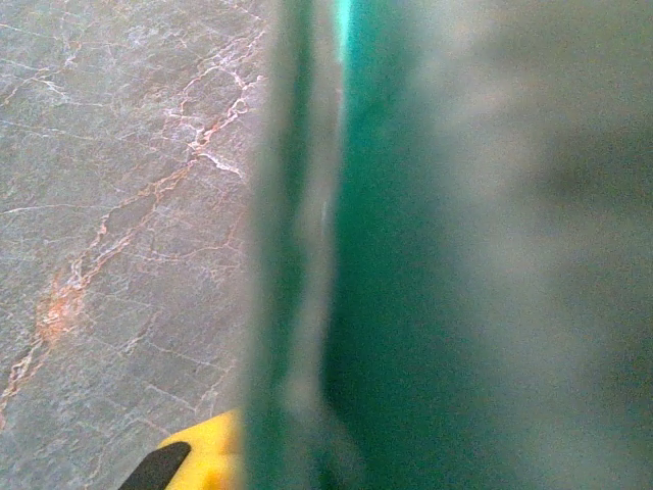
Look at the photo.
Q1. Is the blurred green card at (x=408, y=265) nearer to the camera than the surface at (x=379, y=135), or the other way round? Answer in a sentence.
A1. Of the surface at (x=379, y=135) and the blurred green card at (x=408, y=265), the camera is closer to the blurred green card at (x=408, y=265).

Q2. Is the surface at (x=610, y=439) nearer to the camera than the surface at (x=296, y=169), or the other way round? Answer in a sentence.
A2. Of the surface at (x=296, y=169) and the surface at (x=610, y=439), the camera is closer to the surface at (x=610, y=439).

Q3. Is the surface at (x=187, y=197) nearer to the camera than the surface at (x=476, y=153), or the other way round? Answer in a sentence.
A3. Of the surface at (x=476, y=153) and the surface at (x=187, y=197), the camera is closer to the surface at (x=187, y=197).

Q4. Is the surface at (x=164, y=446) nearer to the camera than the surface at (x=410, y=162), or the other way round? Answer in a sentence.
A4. Of the surface at (x=410, y=162) and the surface at (x=164, y=446), the camera is closer to the surface at (x=164, y=446).

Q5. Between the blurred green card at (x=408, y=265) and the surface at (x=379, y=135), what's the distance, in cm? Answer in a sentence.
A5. As the crow flies, the blurred green card at (x=408, y=265) to the surface at (x=379, y=135) is 5.3 cm.

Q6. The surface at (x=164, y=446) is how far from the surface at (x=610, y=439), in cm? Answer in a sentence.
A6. The 3D distance between the surface at (x=610, y=439) and the surface at (x=164, y=446) comes to 10.5 cm.

